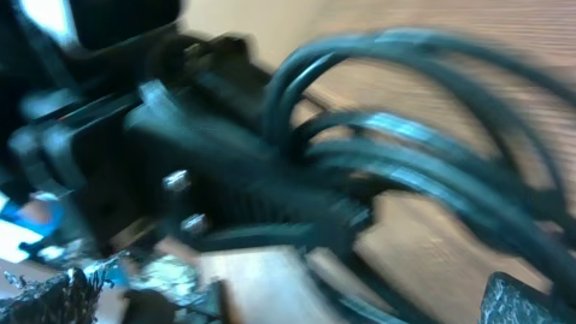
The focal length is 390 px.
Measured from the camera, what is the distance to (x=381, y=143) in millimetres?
101

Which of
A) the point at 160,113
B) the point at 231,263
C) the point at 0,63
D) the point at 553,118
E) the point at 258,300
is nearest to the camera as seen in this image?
the point at 160,113

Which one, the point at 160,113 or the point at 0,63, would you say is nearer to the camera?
the point at 160,113

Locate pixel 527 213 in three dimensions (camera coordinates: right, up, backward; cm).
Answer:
(5.0, -1.1, -8.2)

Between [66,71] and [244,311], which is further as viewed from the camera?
[244,311]

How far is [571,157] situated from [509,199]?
27.6 centimetres

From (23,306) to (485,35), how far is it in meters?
0.501

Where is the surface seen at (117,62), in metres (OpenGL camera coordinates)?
(-0.060, 0.035, -0.136)

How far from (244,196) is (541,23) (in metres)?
0.409

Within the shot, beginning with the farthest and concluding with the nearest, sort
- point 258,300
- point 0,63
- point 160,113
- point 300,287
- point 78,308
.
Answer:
1. point 258,300
2. point 300,287
3. point 0,63
4. point 160,113
5. point 78,308

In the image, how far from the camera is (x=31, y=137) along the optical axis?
0.403ft

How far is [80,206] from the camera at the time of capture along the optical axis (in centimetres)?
13.0

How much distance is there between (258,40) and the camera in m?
0.948

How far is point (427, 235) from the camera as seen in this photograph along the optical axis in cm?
37.1

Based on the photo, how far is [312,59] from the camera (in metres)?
0.101

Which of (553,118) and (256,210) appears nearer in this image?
(256,210)

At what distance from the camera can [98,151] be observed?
0.123 meters

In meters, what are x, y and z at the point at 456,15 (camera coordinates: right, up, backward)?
(0.227, 0.199, -0.515)

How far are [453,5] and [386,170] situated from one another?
528 millimetres

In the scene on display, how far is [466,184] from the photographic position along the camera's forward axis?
86 mm

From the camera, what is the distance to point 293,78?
0.350 ft

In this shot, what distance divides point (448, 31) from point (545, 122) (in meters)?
0.227

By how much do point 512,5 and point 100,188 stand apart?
0.482m
